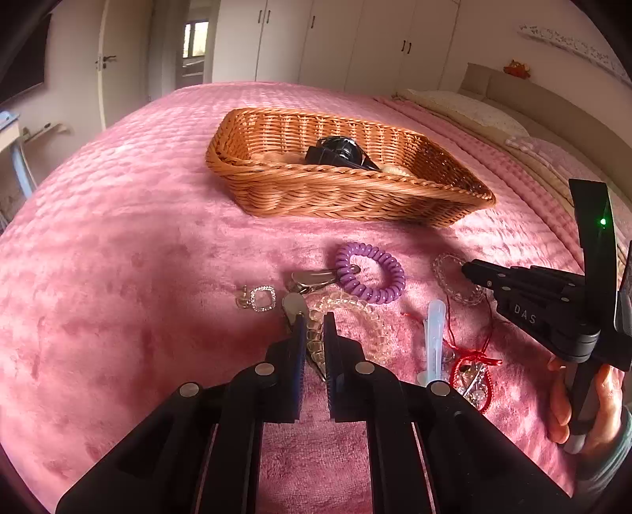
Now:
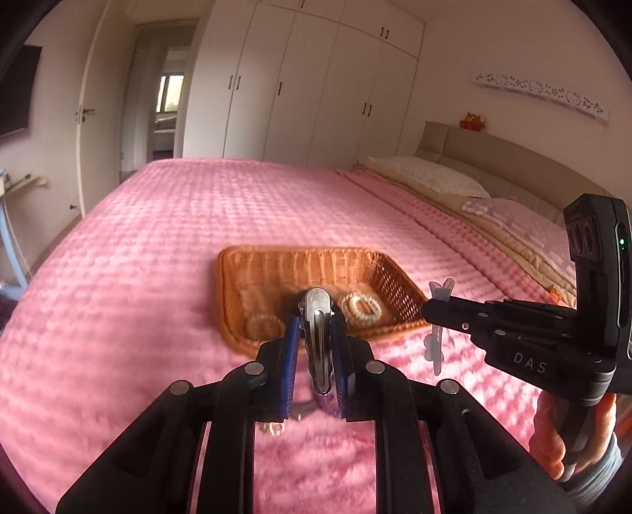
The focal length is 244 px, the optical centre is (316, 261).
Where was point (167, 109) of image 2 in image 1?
[194, 54]
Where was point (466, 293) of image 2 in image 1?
[515, 213]
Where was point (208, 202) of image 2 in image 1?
[232, 104]
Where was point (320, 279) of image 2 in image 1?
hidden
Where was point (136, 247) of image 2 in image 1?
[146, 137]
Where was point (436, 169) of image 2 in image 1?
[479, 105]
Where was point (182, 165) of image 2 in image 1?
[209, 88]
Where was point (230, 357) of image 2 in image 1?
[222, 210]
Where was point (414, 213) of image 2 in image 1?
[456, 138]
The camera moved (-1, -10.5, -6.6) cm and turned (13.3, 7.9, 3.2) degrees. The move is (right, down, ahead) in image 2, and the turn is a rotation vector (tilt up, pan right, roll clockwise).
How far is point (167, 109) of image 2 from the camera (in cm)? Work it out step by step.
Match in image 1: (194, 54)
Lens distortion: too large to triangulate
Estimated depth ≈ 287.7 cm
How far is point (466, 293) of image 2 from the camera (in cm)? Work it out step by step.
Match in image 1: (515, 213)
Lens distortion: too large to triangulate
Estimated depth ≈ 51.1 cm
